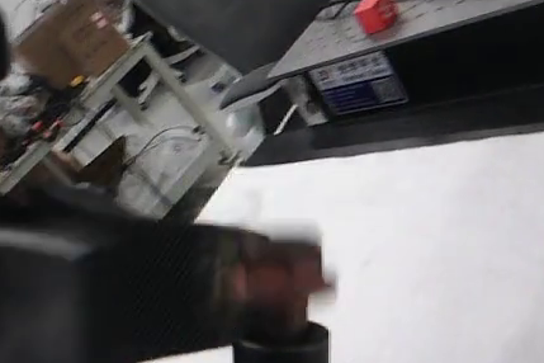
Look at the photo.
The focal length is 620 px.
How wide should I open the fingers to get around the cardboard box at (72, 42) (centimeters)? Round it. approx. 20 centimeters
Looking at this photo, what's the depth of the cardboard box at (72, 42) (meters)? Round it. approx. 1.38 meters
